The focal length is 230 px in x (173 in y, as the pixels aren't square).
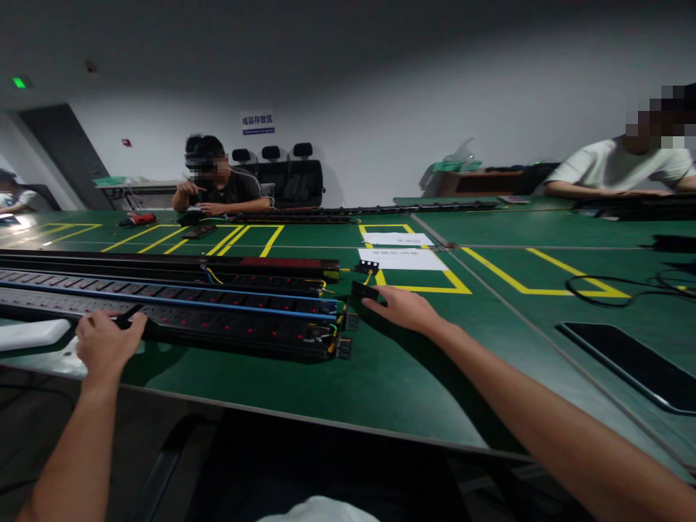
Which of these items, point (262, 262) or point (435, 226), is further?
point (435, 226)

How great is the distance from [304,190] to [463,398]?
276.1cm

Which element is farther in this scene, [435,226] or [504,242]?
[435,226]

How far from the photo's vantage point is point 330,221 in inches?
40.56

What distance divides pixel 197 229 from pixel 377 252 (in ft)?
2.534

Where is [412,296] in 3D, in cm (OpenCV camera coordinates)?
(10.7, 8.6, 46.2)

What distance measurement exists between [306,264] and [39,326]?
60.0 centimetres

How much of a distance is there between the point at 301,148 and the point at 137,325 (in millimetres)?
2935

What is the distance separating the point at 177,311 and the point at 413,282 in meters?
0.545

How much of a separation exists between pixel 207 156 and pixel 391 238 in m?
0.984

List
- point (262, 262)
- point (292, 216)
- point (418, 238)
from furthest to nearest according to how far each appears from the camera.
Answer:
point (292, 216) → point (418, 238) → point (262, 262)

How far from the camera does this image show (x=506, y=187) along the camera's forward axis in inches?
87.16

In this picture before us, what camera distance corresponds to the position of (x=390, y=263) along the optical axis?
0.704 meters

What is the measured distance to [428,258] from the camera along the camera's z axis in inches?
29.71

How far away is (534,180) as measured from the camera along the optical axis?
218.4 centimetres

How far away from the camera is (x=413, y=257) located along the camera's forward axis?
0.759 m

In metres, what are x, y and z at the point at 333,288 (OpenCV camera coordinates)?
(-0.038, 0.087, 0.556)

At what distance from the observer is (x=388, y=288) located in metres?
0.481

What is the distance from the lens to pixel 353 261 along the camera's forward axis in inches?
27.02

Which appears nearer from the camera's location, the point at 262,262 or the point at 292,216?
the point at 262,262

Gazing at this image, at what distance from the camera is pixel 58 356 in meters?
0.278

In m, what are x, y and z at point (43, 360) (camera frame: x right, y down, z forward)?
(-0.552, 0.249, 0.271)

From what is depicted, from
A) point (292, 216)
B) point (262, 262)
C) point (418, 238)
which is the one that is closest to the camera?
point (262, 262)
